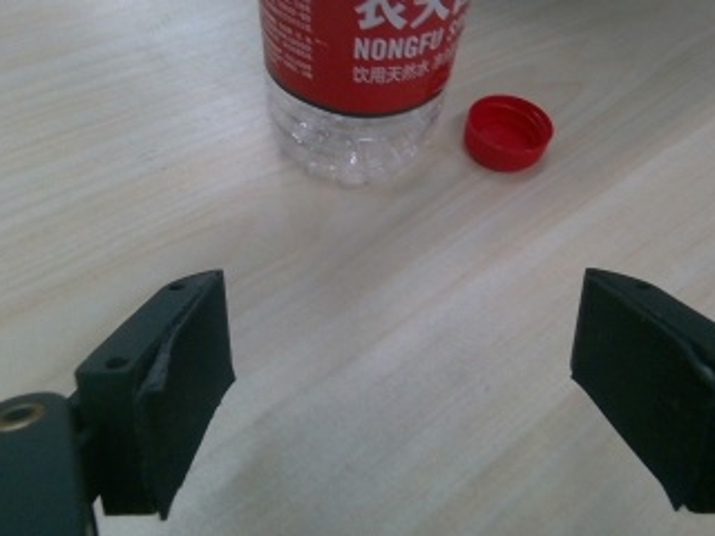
**Question:** If a background remover erased everything farther away than the nearer of the bottle at (356, 52) and the red cap at (508, 130), would the bottle at (356, 52) survive?
**Answer:** yes

**Question:** Scanning the picture right to left like Arabic text, which would you reach first, the bottle at (356, 52) or the red cap at (508, 130)?
**Answer:** the red cap

**Question:** If this picture were rotated 180 degrees, would the red cap at (508, 130) end up to the left or right of the bottle at (356, 52)?
**Answer:** left

